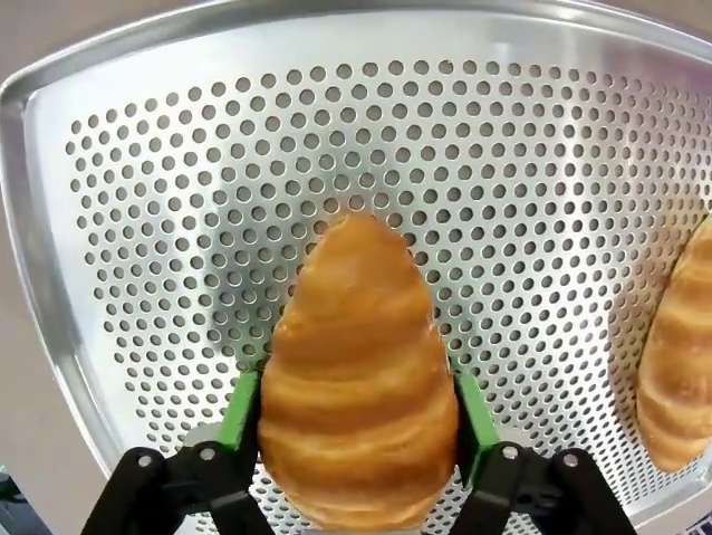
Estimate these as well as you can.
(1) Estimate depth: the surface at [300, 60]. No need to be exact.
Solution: 115 millimetres
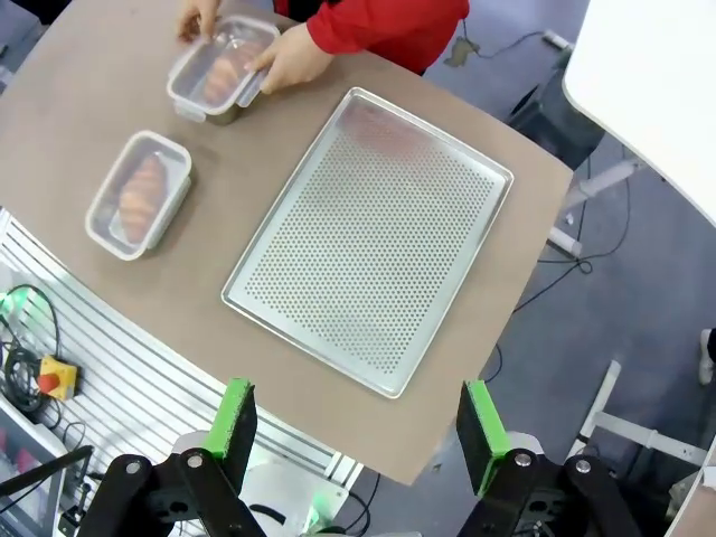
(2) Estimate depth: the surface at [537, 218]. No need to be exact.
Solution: 625 millimetres
